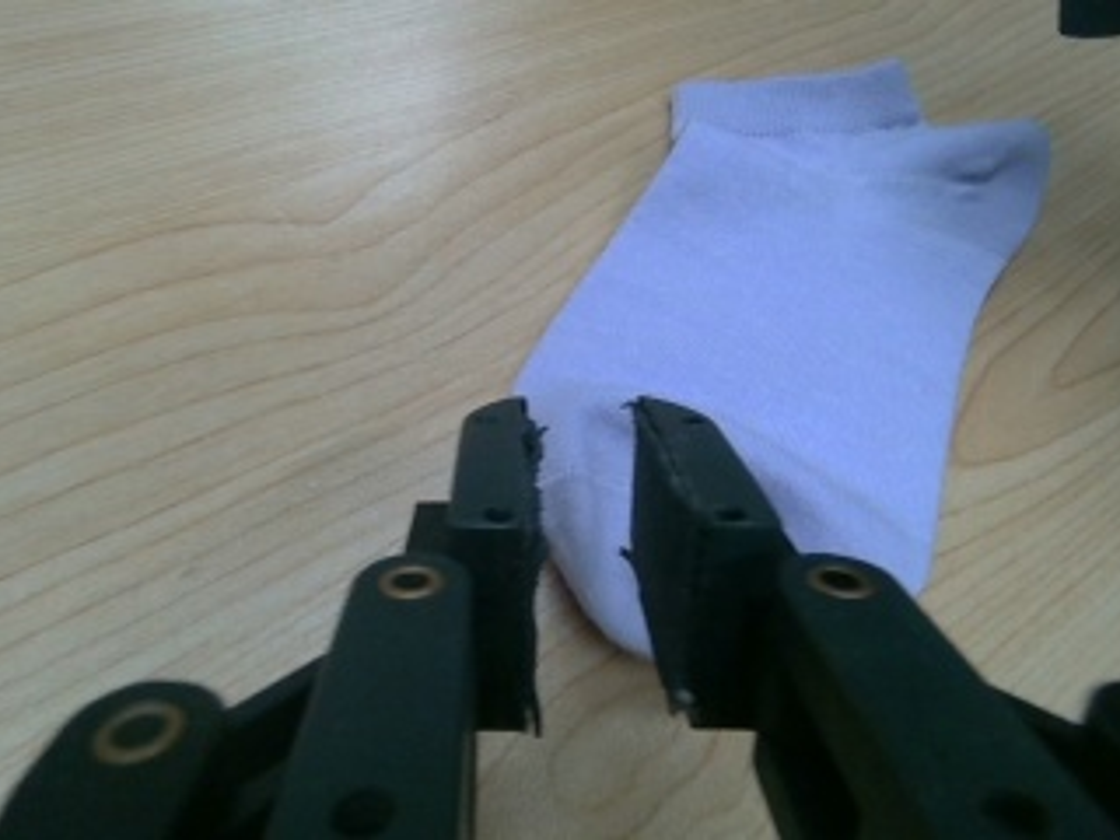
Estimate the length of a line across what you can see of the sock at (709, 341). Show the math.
Real size ~ 8.3 cm
Edge pixels: (572, 299), (950, 415)
Size in the image = sqrt((950 - 572)**2 + (415 - 299)**2) = 395 px
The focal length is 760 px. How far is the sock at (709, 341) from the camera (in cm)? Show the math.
Depth = focal length * real size / size in the image = 760 * 8.3 / 395 = 16.0 cm
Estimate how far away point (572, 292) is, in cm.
16.4
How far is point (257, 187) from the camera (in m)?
0.167
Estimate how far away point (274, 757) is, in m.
0.064
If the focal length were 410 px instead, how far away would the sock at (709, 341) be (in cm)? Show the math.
Depth = focal length * real size / size in the image = 410 * 8.3 / 395 = 8.6 cm
